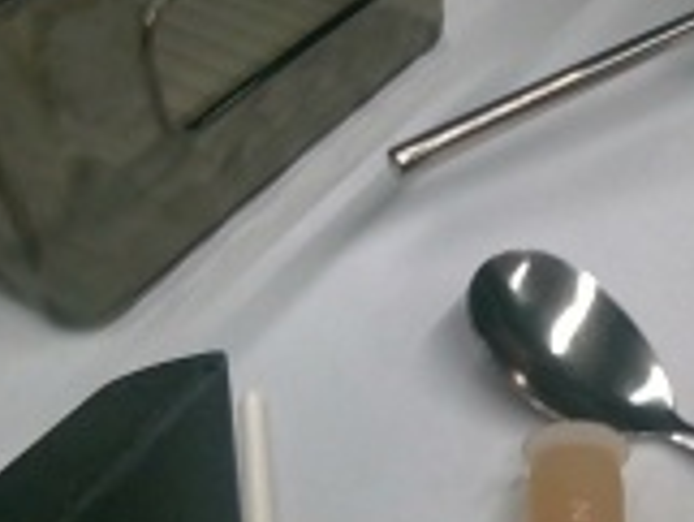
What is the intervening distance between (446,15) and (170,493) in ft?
0.81

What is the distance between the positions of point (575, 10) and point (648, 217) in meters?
0.10

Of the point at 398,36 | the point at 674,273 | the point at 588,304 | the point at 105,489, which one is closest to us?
the point at 105,489

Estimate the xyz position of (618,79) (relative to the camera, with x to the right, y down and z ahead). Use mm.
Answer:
(82, -55, 279)

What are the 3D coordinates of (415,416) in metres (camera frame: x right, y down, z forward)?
(0.015, 0.033, 0.197)

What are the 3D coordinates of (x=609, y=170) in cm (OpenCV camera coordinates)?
(7.2, -2.5, 25.0)

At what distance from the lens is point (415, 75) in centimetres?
28.3

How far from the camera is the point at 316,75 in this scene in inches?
9.74

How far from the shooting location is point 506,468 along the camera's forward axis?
0.611 feet

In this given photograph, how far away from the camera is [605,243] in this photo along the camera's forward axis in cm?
23.0

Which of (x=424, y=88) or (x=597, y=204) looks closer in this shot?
(x=597, y=204)

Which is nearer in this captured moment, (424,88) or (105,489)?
(105,489)

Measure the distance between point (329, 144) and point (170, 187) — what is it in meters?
0.06

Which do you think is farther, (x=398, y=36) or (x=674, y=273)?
(x=398, y=36)

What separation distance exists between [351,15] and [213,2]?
2.08 inches

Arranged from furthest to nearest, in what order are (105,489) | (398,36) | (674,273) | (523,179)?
(398,36)
(523,179)
(674,273)
(105,489)

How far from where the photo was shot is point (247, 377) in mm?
207

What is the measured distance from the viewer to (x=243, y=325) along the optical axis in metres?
0.22

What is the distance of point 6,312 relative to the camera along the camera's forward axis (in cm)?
22.4

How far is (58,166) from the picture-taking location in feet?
0.63

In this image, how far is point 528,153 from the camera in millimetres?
257

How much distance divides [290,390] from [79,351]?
4.7 centimetres
